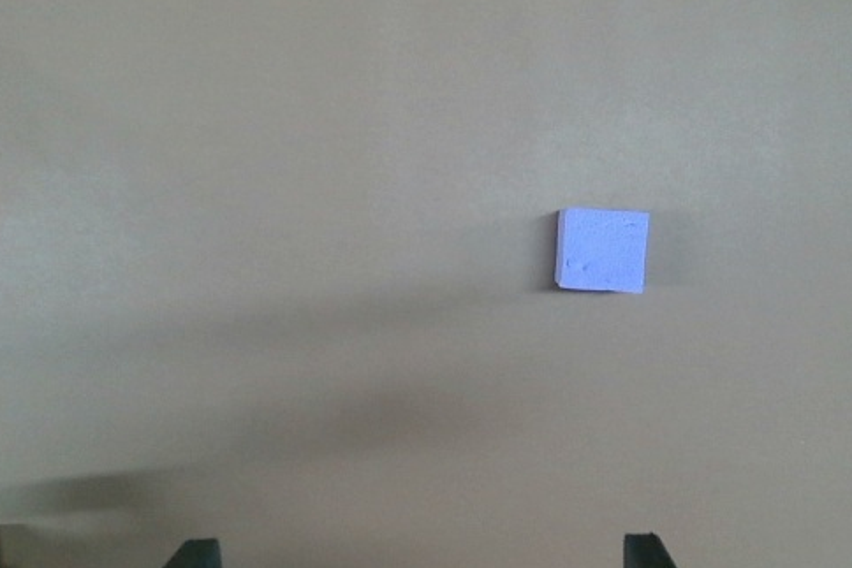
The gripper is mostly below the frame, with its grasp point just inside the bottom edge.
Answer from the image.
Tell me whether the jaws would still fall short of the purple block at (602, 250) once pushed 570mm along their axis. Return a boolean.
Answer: False
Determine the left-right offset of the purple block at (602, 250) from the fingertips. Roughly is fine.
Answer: Right 109mm.
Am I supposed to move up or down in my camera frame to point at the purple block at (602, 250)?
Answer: Up.
